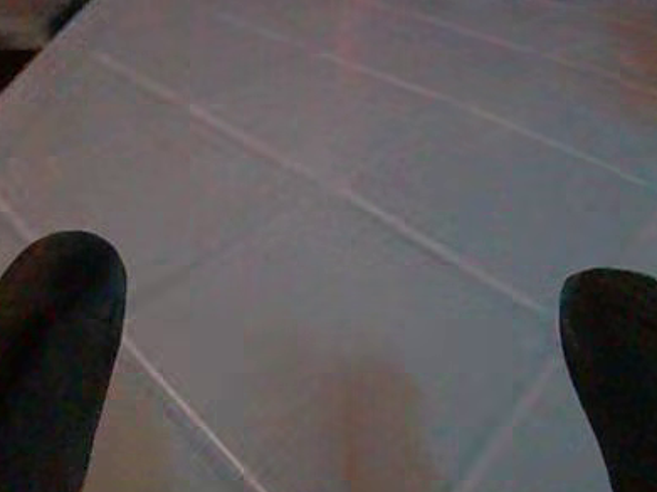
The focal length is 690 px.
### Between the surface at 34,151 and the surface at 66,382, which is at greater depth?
Farther: the surface at 34,151

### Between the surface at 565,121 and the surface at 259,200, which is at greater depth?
Farther: the surface at 565,121

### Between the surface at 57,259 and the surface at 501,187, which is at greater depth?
Farther: the surface at 501,187

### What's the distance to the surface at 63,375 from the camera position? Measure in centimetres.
It's 7.6 centimetres away.

